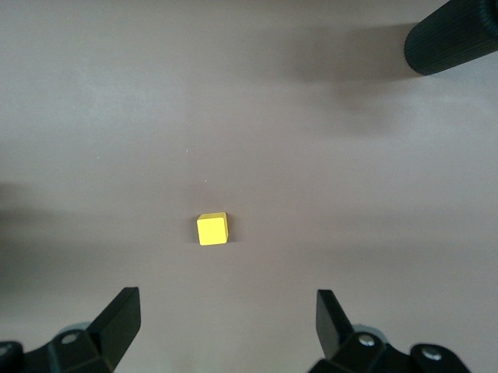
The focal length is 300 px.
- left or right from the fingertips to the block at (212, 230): left
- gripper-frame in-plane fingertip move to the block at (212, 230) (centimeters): 5.5 to the left, then 6.2 down
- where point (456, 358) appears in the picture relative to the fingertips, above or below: below
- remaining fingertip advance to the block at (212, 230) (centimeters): 37.8
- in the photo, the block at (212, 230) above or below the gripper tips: above
